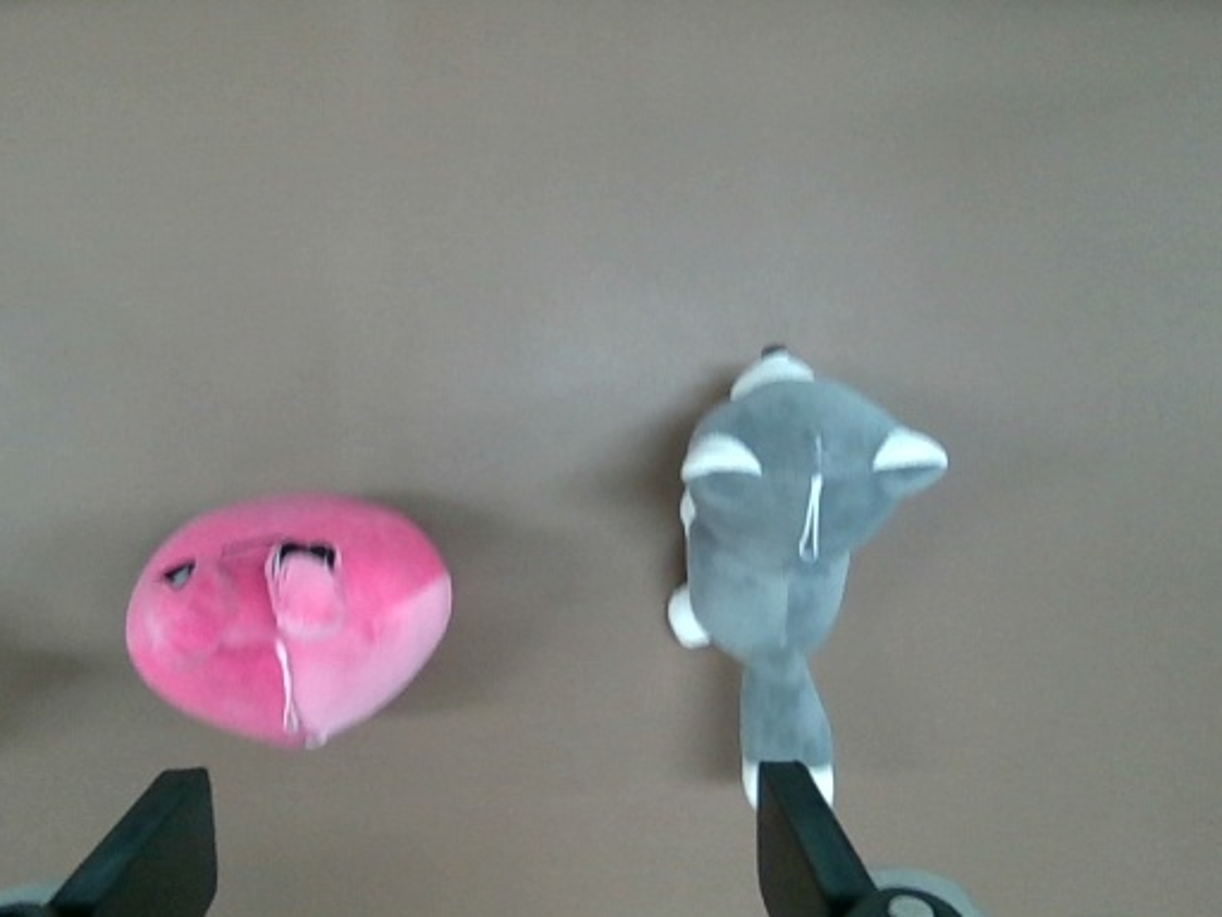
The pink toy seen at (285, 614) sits 17.8 inches from the camera.
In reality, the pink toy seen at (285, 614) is 6.6 inches wide.
